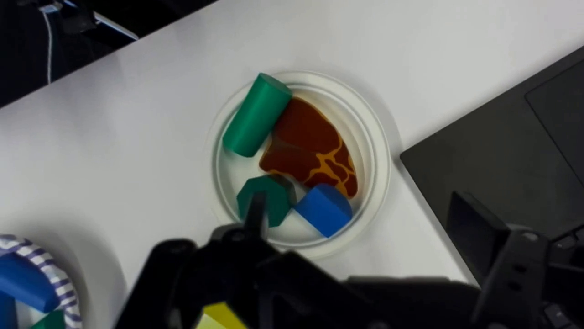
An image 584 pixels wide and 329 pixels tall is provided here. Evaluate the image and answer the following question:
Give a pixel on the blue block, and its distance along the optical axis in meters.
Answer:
(325, 210), 0.245 meters

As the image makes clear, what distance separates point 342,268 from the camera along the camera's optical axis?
0.274m

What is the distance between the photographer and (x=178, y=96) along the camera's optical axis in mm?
291

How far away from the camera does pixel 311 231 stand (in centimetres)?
27.0

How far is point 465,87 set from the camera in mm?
255

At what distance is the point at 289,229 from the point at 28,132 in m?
0.262

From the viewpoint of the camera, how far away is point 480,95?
254mm

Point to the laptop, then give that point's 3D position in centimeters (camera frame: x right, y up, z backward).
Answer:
(511, 137), at (15.8, 2.1, -24.5)

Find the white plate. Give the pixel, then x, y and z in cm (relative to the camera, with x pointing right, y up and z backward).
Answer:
(382, 160), at (6.8, 0.4, -25.9)

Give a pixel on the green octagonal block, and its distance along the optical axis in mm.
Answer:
(277, 201), 240 mm

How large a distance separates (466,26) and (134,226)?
0.321m

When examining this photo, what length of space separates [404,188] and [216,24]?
0.676 ft

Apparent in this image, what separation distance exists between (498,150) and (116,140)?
31.5 cm

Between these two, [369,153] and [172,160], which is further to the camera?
[172,160]

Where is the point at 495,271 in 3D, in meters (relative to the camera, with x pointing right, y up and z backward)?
(0.054, -0.029, -0.091)

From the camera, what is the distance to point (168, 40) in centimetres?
29.0

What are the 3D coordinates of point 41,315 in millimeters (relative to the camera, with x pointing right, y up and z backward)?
(-240, -142, -318)

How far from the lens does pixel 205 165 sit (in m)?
0.272

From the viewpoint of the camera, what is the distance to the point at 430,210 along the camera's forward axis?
0.263 metres

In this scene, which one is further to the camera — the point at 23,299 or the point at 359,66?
the point at 23,299

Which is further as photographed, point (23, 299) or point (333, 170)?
point (23, 299)
